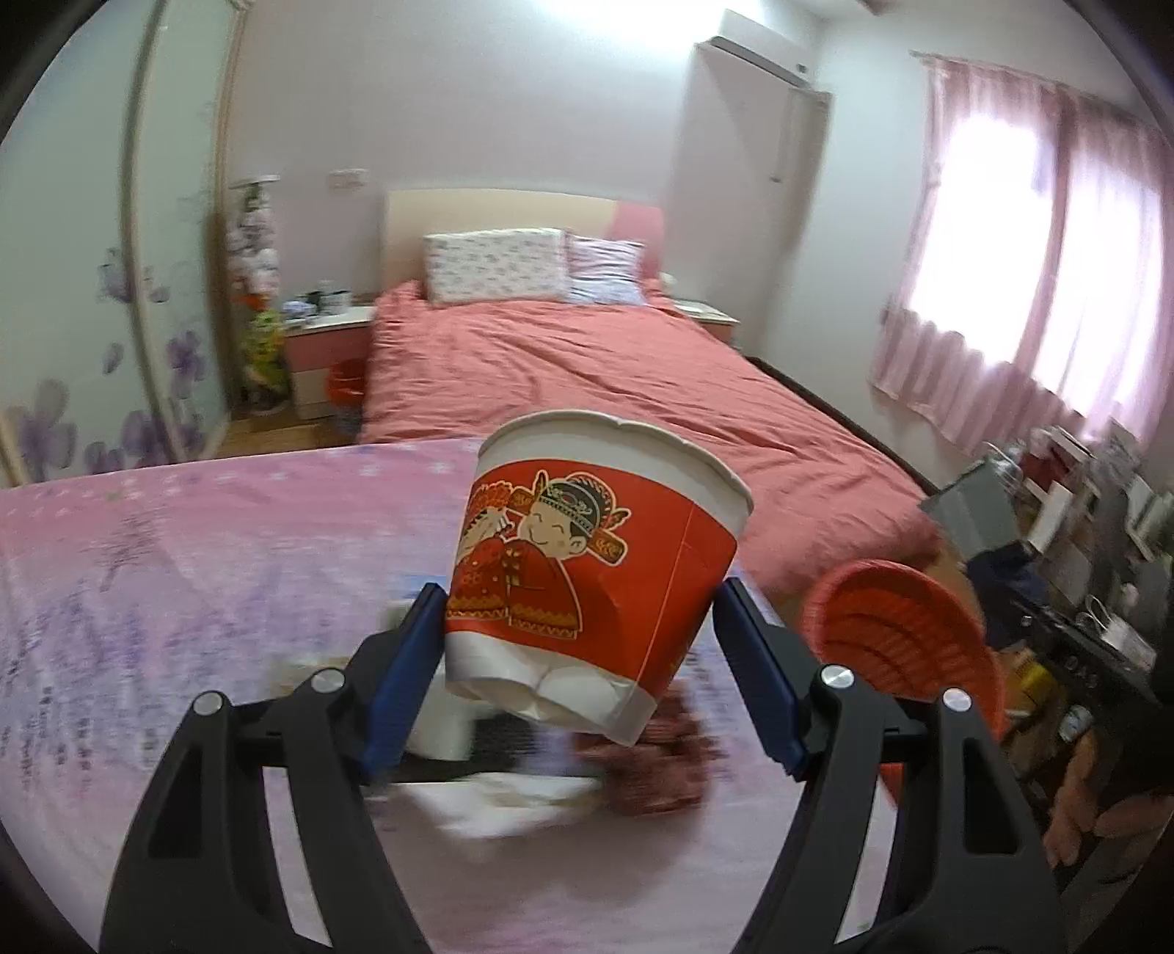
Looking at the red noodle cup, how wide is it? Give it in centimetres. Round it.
6 cm
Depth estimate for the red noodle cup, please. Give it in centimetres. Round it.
10 cm
